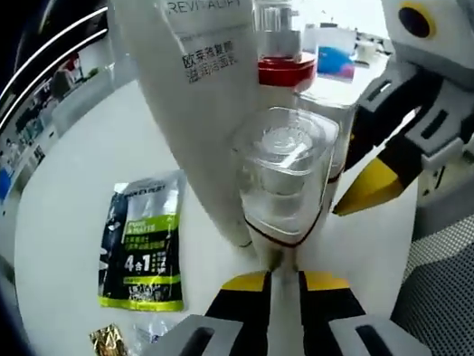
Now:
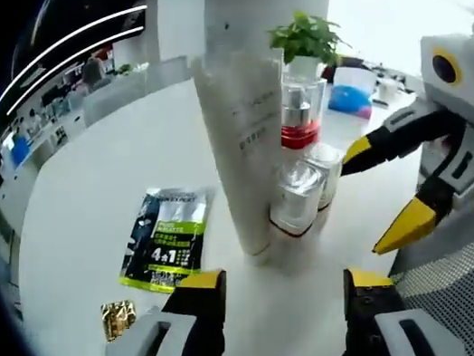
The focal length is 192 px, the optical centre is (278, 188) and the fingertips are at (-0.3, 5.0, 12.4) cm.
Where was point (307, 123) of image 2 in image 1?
[294, 51]
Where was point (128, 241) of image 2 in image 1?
[100, 252]
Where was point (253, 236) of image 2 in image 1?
[234, 218]
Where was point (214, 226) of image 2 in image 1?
[191, 216]
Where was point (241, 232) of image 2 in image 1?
[215, 215]
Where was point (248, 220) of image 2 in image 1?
[222, 195]
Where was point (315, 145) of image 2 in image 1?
[311, 83]
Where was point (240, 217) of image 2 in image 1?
[209, 195]
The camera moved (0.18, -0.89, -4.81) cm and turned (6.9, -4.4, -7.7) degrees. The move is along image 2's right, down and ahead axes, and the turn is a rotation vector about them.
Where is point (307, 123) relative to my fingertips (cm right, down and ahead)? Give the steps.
Same point in image 1: (294, 51)
Lens distortion: too large to triangulate
Estimated depth ≈ 13.2 cm
Right of the camera ≈ 2.1 cm
Down from the camera ≈ -4.7 cm
From the fingertips = (right, down, depth) - fingertips = (2.1, -4.7, 13.2) - (-0.3, 5.0, 12.4) = (2.4, -9.7, 0.8) cm
If I closed now, would that point be between the fingertips? no
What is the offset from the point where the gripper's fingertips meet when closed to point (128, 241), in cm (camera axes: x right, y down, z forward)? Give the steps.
Same point in image 1: (100, 252)
Lens distortion: too large to triangulate
Estimated depth ≈ 19.3 cm
Right of the camera ≈ -20.3 cm
Down from the camera ≈ 7.1 cm
From the fingertips = (right, down, depth) - fingertips = (-20.3, 7.1, 19.3) - (-0.3, 5.0, 12.4) = (-20.0, 2.1, 6.9) cm
If I closed now, would that point be between the fingertips? no
